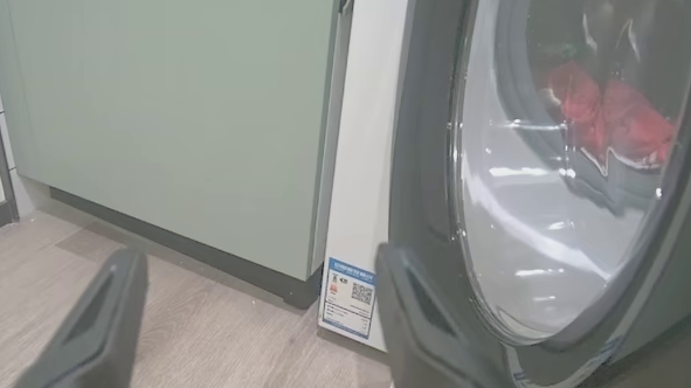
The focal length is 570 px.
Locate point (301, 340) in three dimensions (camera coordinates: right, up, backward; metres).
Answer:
(-0.064, -0.213, -0.826)

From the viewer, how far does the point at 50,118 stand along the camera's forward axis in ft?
2.878

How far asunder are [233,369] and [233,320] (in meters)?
0.100

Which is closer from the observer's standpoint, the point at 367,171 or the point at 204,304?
the point at 367,171

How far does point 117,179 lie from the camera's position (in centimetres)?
87.1

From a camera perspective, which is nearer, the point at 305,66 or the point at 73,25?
the point at 305,66

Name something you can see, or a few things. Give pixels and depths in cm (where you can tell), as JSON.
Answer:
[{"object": "blue label sticker", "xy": [350, 298], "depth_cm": 76.3}, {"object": "glass", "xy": [619, 123]}]

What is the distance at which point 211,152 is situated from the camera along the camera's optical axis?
768mm

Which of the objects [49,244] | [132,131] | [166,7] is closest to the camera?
[166,7]

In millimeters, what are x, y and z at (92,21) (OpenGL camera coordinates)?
(-341, 235, -759)

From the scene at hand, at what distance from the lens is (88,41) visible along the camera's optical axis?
777 millimetres

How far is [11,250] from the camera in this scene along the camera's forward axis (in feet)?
3.068

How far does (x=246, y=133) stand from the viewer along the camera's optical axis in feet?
2.397

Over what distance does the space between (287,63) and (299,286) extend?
32.8 cm

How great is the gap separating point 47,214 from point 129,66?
1.472 feet

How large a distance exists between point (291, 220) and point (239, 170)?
0.097 meters

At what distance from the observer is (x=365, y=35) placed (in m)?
0.603

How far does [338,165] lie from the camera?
0.682 m
